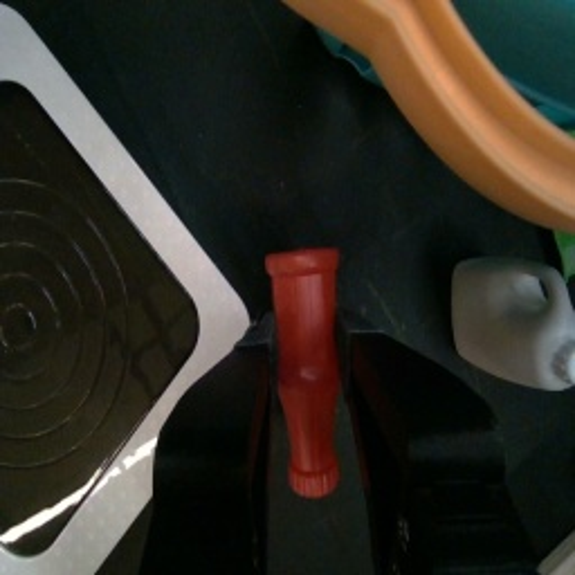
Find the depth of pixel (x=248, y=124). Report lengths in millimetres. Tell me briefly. 168 millimetres.
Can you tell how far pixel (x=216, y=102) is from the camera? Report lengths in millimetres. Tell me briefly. The depth is 166 millimetres.
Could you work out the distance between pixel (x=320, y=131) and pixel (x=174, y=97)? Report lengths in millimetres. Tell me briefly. Somewhere around 70 millimetres.
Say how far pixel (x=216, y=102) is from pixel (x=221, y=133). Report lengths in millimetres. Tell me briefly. Best guess: 11 millimetres.
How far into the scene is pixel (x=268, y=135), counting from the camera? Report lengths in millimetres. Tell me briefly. Its depth is about 169 millimetres.
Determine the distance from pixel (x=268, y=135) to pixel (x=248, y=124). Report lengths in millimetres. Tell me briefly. 10 millimetres or so.
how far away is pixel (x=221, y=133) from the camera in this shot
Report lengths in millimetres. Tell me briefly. It's about 166 millimetres away.
